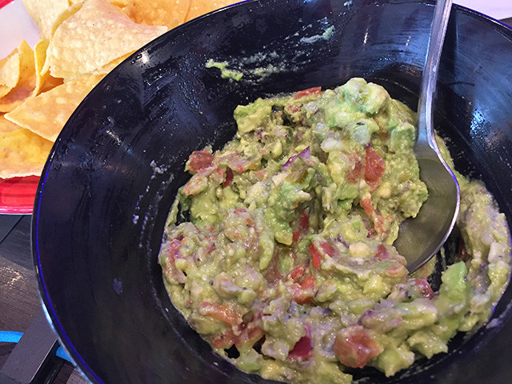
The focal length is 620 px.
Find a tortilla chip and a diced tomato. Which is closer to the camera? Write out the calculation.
Tortilla chip: at (53, 107), depth ≈ 36.7 cm
Diced tomato: at (355, 346), depth ≈ 24.1 cm
Compare the depths: 24.1 < 36.7
Closer to the camera: diced tomato
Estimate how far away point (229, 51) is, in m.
0.316
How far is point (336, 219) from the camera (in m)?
0.282
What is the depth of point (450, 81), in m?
0.297
